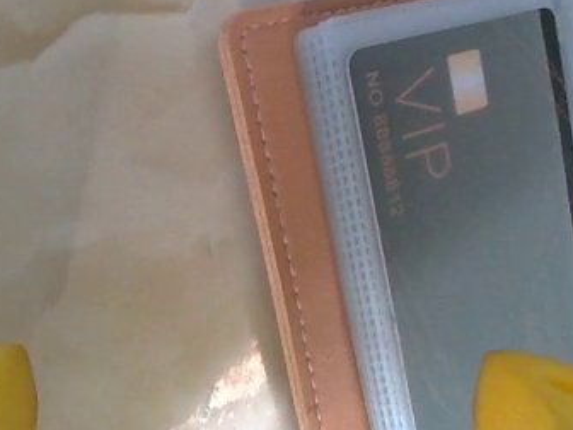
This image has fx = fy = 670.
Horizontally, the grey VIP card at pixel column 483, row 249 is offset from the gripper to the right.
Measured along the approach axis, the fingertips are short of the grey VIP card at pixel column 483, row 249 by 3.5 centimetres.
